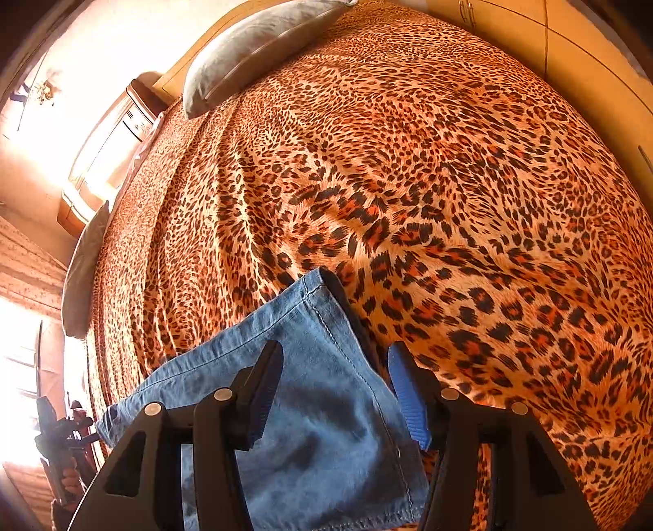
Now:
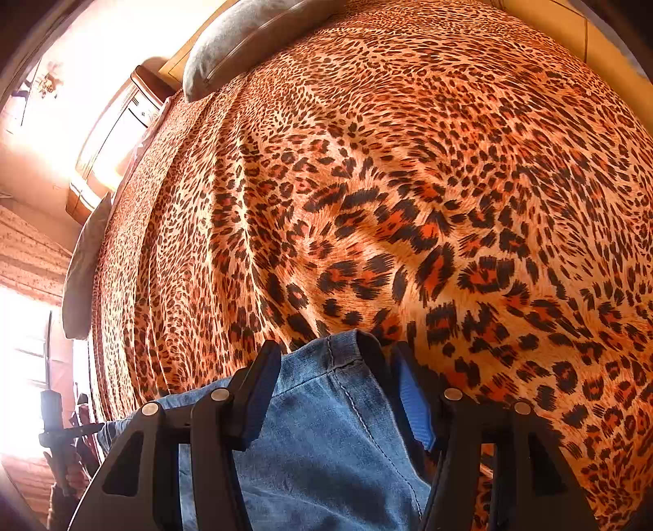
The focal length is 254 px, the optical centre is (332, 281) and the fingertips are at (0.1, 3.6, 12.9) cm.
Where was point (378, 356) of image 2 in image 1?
[339, 289]
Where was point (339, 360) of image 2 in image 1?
[310, 288]
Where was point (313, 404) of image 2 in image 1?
[295, 331]
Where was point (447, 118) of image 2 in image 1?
[392, 134]
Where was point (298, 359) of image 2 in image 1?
[284, 296]
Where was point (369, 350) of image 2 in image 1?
[330, 282]
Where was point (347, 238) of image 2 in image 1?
[318, 219]
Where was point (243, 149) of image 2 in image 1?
[241, 161]
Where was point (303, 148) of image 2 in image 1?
[288, 160]
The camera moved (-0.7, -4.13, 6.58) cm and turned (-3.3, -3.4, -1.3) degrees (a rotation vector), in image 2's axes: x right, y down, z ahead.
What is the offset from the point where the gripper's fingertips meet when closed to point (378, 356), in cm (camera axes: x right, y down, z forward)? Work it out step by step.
In image 1: (339, 289)
Lens distortion: small
Corrected for the turn = (339, 289) rotated by (3.3, 3.4, 1.3) degrees = (354, 275)
Parallax in y = 275 - 356 = -81 px
Pixels from centre = 275 - 281 = -6 px
Depth = (focal length * move down - pixels from centre * move ahead) / parallax = (254 * (-4.13) - (-6) * 6.58) / (-81) = (-1049.02 - (-39.48)) / (-81) = -1009.54 / (-81) = 12.5 cm
Right of the camera: about 2.3 cm
Down from the camera: about 3.9 cm
Offset = (right, down, depth) - fingertips = (2.3, 3.9, 12.5) - (0.1, 3.6, 12.9) = (2.2, 0.3, -0.4) cm
If I closed now, would that point be between the fingertips? maybe
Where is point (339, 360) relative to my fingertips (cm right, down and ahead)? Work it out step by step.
In image 1: (310, 288)
Lens distortion: small
Corrected for the turn = (310, 288) rotated by (3.3, 3.4, 1.3) degrees = (325, 273)
Parallax in y = 273 - 360 = -87 px
Pixels from centre = 273 - 281 = -8 px
Depth = (focal length * move down - pixels from centre * move ahead) / parallax = (254 * (-4.13) - (-8) * 6.58) / (-87) = (-1049.02 - (-52.64)) / (-87) = -996.38 / (-87) = 11.5 cm
Right of the camera = (x - centre x) * depth / focal length = (339 - 332) * 11.5 / 254 = 0.3 cm
Down from the camera = (y - centre y) * depth / focal length = (360 - 281) * 11.5 / 254 = 3.6 cm
Offset = (right, down, depth) - fingertips = (0.3, 3.6, 11.5) - (0.1, 3.6, 12.9) = (0.2, 0.0, -1.4) cm
If I closed now, would that point be between the fingertips? yes
